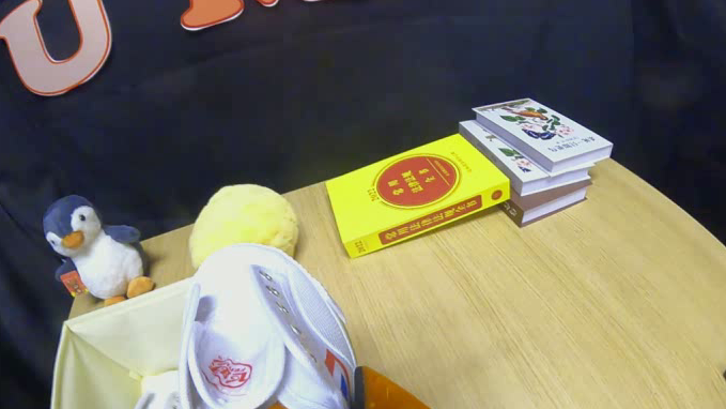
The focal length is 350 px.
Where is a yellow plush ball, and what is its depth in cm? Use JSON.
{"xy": [246, 214], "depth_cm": 45.2}
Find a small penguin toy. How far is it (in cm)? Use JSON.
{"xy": [99, 252], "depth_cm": 48.0}
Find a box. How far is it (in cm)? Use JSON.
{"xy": [118, 343], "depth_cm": 30.7}
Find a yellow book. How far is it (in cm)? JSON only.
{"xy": [432, 184], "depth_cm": 51.8}
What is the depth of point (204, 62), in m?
0.557
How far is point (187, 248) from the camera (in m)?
0.628
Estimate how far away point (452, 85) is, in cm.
68.0
